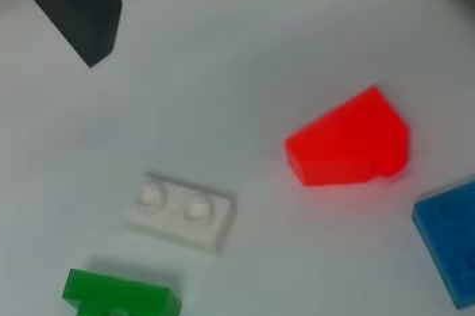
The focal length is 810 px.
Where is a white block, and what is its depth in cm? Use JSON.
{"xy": [180, 209], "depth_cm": 24.5}
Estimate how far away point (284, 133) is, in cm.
25.8
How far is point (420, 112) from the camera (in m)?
0.252
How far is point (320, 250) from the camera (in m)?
0.242
